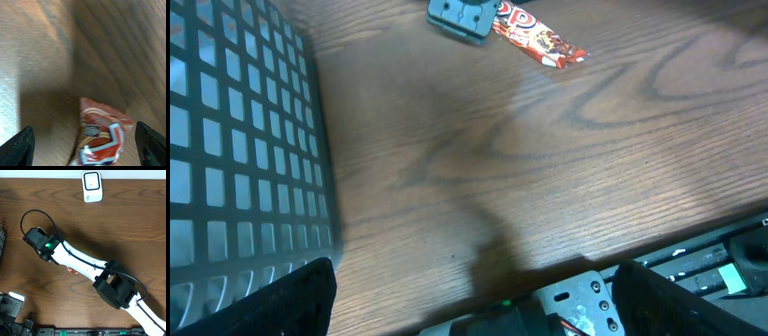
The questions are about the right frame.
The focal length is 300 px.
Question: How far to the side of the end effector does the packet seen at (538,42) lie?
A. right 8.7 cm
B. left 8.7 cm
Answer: A

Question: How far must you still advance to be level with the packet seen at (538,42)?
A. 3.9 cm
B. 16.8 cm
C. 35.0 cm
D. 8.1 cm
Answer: C

